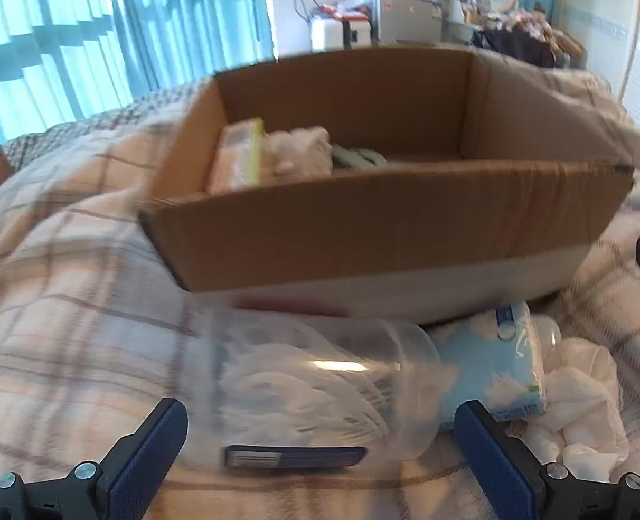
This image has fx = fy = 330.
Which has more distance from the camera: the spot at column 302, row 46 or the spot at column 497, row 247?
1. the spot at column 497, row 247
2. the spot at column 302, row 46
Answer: 2. the spot at column 302, row 46
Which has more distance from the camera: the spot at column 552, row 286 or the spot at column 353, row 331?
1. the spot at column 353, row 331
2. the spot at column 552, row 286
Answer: 2. the spot at column 552, row 286
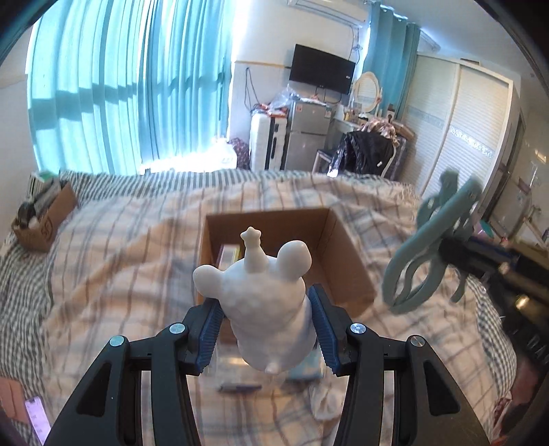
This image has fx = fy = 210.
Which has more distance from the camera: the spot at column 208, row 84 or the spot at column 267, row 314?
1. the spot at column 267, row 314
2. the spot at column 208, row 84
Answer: 2. the spot at column 208, row 84
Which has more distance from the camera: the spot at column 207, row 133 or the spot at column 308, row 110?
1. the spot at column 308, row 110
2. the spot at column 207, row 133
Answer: 2. the spot at column 207, row 133
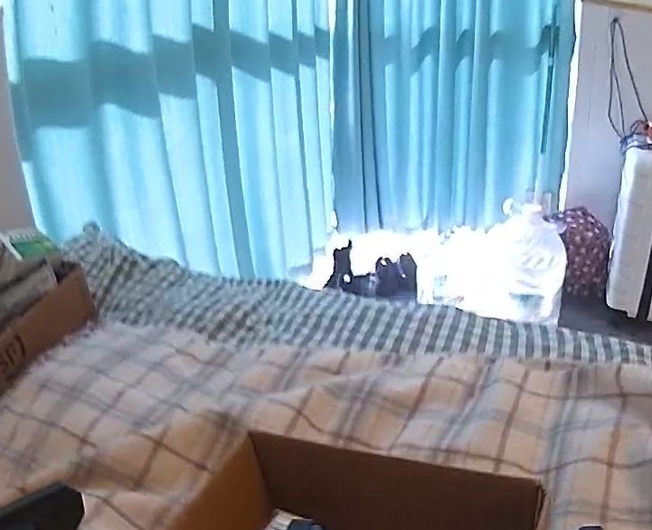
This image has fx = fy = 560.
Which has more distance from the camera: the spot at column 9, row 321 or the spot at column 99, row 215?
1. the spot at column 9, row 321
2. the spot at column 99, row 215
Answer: 2. the spot at column 99, row 215
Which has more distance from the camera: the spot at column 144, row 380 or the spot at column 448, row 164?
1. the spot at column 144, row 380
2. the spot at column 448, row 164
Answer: 2. the spot at column 448, row 164
